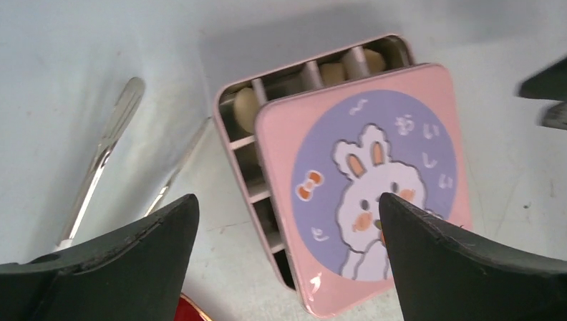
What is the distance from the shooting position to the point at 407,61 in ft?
0.875

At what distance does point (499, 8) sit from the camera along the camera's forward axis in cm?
35.7

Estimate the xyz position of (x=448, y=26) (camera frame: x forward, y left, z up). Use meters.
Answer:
(0.343, -0.188, 0.153)

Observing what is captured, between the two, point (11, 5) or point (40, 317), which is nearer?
point (40, 317)

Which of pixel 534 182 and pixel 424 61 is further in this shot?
pixel 534 182

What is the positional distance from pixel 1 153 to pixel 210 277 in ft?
0.662

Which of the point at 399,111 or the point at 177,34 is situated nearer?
the point at 399,111

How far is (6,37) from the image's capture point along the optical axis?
25.5 centimetres

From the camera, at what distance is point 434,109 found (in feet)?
0.868

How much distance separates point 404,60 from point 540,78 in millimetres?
119

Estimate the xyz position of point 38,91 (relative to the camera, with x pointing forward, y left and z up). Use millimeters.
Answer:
(261, 204, 57)

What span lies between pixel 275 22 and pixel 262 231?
0.199m

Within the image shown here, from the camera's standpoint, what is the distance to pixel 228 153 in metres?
0.250

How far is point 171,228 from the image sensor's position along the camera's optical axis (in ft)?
0.381

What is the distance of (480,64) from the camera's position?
35.4 cm

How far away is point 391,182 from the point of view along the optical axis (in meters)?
0.258

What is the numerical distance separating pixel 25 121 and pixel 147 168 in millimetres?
102

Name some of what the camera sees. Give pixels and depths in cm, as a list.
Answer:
- pink square tin box (223, 98): 26.1 cm
